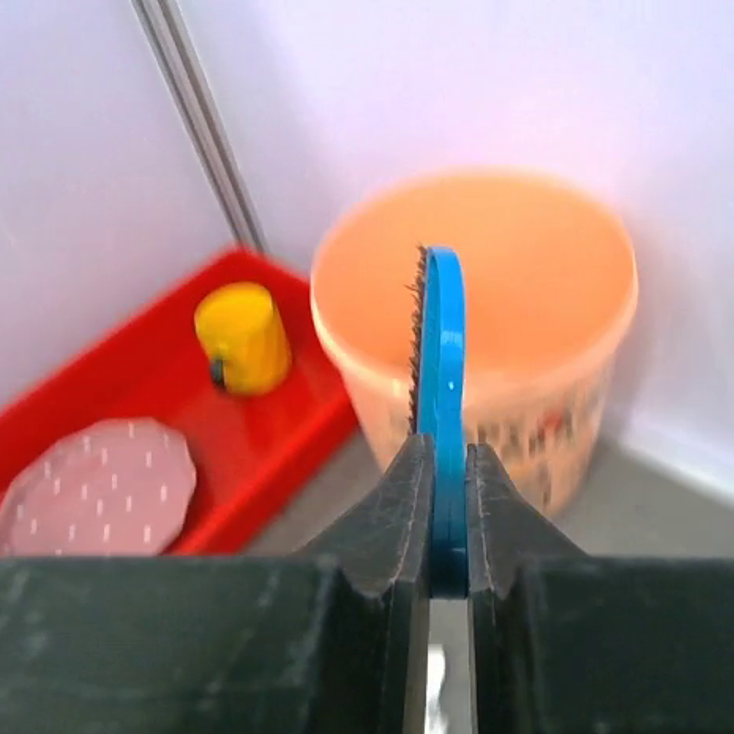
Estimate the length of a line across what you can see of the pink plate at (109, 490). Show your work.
Actual size: about 18.8 cm
Edge pixels: (8, 488), (194, 486)
Size in pixels = sqrt((194 - 8)^2 + (488 - 486)^2) = 186 px
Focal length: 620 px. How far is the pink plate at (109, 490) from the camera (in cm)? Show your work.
Depth = focal length * actual size / size in pixels = 620 * 18.8 / 186 = 62.7 cm
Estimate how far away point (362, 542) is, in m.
0.086
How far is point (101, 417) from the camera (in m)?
0.685
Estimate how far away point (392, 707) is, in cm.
6.8
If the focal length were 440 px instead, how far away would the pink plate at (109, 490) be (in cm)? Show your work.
Depth = focal length * actual size / size in pixels = 440 * 18.8 / 186 = 44.5 cm
